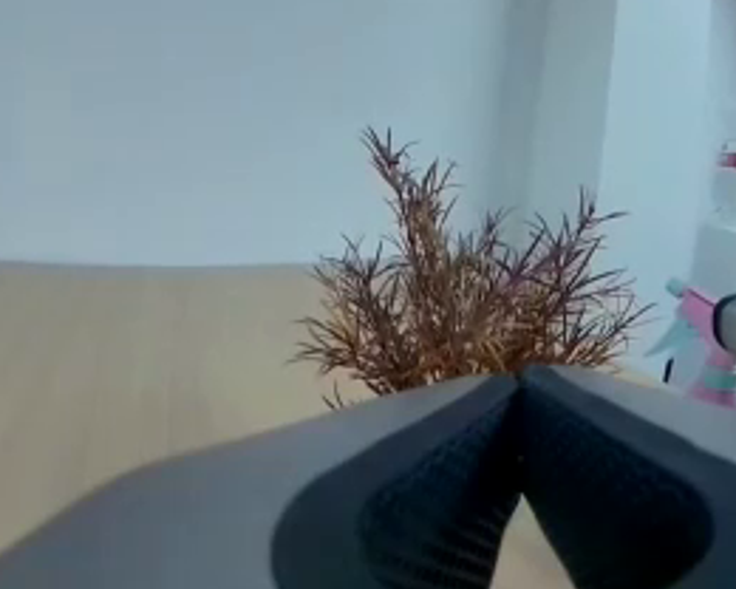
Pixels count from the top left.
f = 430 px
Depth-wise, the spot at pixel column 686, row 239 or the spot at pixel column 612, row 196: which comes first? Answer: The spot at pixel column 612, row 196
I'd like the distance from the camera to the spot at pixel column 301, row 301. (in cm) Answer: 85.2 cm
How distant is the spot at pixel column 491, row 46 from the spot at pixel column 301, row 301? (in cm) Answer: 78.2 cm
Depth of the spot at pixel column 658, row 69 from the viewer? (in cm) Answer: 87.3 cm
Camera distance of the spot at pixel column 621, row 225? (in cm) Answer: 101.1 cm
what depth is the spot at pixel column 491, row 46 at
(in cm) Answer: 95.6 cm
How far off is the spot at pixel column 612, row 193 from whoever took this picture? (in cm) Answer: 96.3 cm
